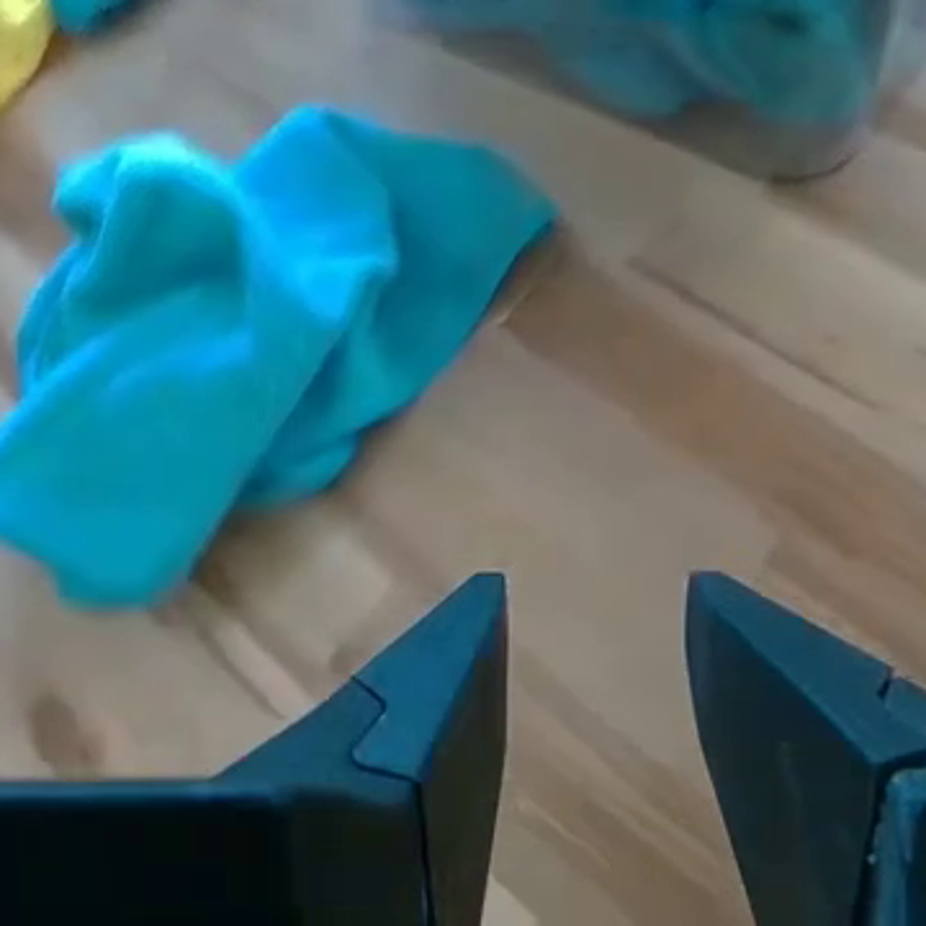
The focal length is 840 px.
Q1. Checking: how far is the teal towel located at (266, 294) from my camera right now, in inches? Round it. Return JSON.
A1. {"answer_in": 10}

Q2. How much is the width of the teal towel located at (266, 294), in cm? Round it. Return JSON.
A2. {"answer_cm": 19}

